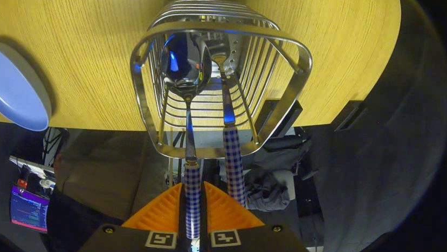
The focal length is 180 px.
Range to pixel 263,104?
Around 23.7 cm.
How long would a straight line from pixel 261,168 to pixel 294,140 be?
Around 25.9 cm.
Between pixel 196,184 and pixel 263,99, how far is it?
Around 15.8 cm.
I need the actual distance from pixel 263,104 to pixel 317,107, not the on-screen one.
Around 9.7 cm.
